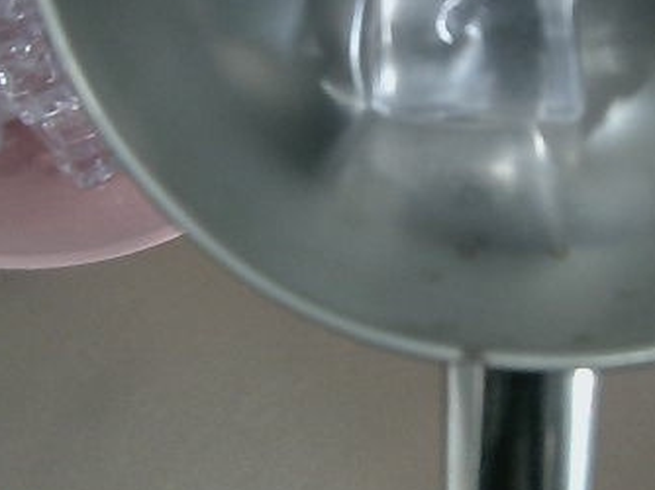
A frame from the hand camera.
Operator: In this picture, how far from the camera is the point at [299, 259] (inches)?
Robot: 4.0 in
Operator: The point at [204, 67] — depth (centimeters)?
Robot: 11.2 cm
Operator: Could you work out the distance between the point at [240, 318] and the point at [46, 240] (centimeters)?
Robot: 11.6 cm
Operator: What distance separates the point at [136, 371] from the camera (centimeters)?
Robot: 36.3 cm
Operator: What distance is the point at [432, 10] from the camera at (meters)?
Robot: 0.117 m
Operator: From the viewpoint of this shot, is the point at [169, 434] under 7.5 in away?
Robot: no
